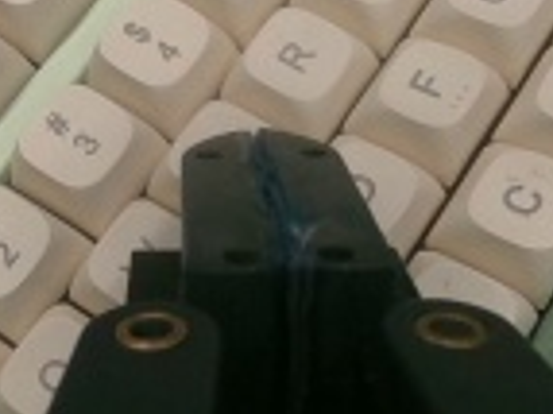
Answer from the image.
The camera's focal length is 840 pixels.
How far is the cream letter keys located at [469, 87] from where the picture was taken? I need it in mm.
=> Approx. 120 mm.
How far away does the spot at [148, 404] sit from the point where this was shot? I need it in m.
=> Approx. 0.067 m.
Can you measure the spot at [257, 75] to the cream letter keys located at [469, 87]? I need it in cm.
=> Approx. 3.0 cm.
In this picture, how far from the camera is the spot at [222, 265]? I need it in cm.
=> Approx. 8.2 cm.
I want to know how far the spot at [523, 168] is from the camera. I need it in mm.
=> Approx. 114 mm.
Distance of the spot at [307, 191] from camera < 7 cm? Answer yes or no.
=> No.
